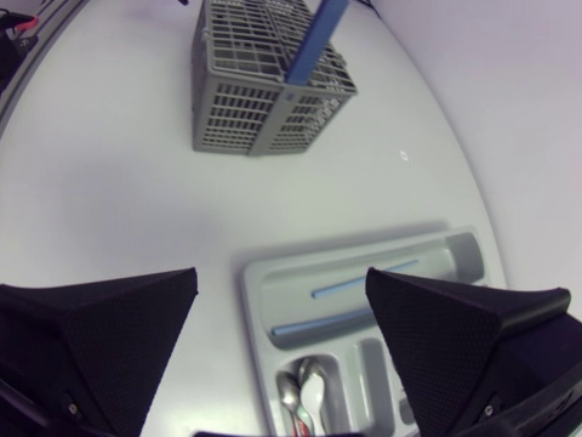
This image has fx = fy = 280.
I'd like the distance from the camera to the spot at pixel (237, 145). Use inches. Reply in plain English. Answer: The distance from the camera to the spot at pixel (237, 145) is 11.5in.
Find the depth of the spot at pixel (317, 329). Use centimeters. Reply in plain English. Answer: The spot at pixel (317, 329) has a depth from the camera of 26.2cm.
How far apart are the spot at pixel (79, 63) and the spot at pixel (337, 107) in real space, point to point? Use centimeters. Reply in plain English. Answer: distance from the spot at pixel (79, 63) to the spot at pixel (337, 107) is roughly 36.7cm
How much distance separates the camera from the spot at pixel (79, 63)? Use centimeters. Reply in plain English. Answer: The range from the camera to the spot at pixel (79, 63) is 26.0cm.
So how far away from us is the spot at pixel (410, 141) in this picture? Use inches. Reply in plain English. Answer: In camera coordinates, the spot at pixel (410, 141) has a depth of 18.7in.
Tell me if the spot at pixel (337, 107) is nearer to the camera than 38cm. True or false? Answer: True
